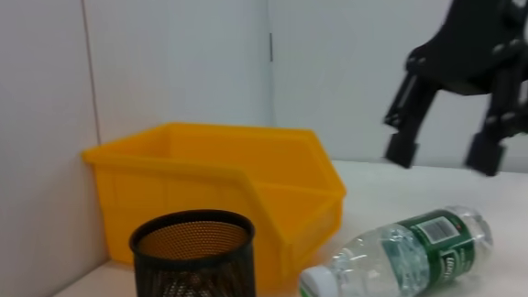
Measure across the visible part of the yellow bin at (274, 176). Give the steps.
Actual span ≈ 23.5 cm
Edge pixels: (100, 201), (341, 213)
Apparent span = √((341 − 100)² + (213 − 201)²) = 241 px
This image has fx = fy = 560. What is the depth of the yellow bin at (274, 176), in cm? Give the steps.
Depth = focal length × actual span ÷ apparent span = 560 × 23.5 ÷ 241 = 54.6 cm
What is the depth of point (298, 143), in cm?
56.3
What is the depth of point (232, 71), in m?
0.784
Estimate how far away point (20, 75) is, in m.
0.467
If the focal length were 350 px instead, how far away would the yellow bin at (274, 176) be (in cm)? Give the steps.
Depth = focal length × actual span ÷ apparent span = 350 × 23.5 ÷ 241 = 34.1 cm
